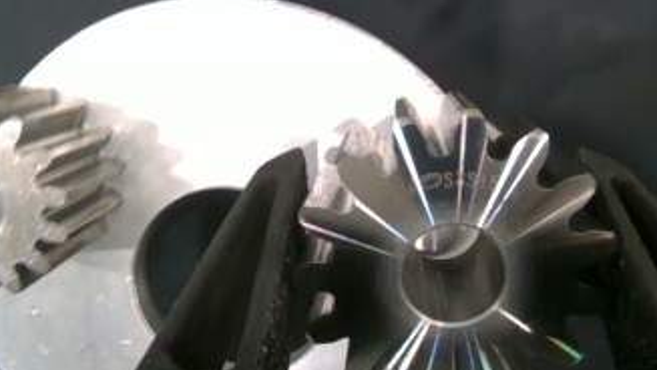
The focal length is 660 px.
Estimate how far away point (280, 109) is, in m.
0.140
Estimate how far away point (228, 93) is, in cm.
14.1
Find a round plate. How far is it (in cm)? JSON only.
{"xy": [224, 79], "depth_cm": 14.0}
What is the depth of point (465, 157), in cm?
9.6
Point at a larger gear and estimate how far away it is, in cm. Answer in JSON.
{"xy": [453, 252], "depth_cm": 9.8}
